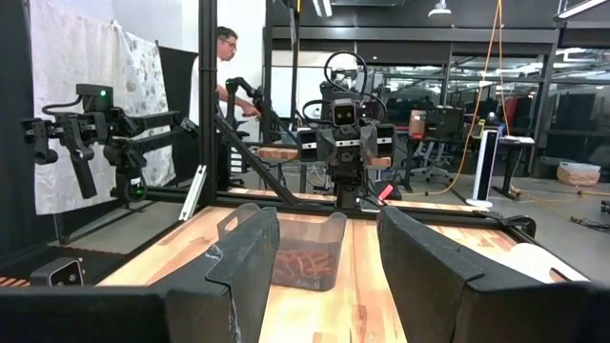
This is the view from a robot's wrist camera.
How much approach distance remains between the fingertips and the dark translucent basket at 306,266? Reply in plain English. The along-axis distance from the fingertips to the dark translucent basket at 306,266 works out to 27 centimetres.
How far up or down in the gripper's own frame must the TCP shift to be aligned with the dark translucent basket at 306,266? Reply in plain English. The up/down move of the end effector in its own frame that lines it up with the dark translucent basket at 306,266 is 23 centimetres down.
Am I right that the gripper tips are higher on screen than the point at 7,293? Yes.
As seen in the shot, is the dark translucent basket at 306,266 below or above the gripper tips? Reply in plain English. The dark translucent basket at 306,266 appears below the gripper tips in the shot.
